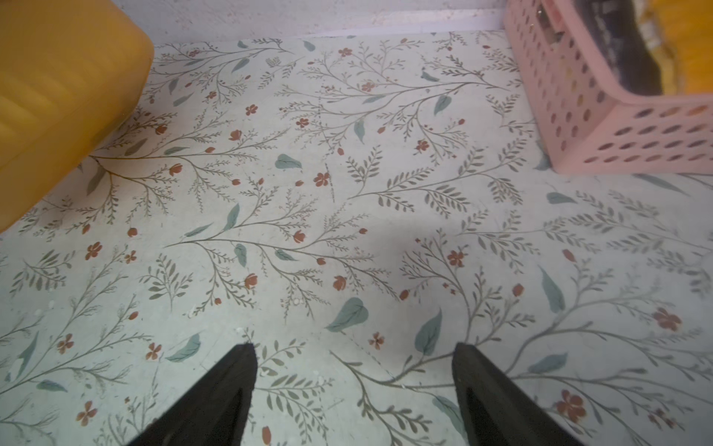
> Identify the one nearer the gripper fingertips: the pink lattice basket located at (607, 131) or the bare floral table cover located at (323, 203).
bare floral table cover
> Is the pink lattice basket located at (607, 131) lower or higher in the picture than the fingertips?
higher
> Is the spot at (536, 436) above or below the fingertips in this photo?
below
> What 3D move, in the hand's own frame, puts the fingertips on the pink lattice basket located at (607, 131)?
17.8 cm to the right; 6.1 cm up; 12.1 cm forward
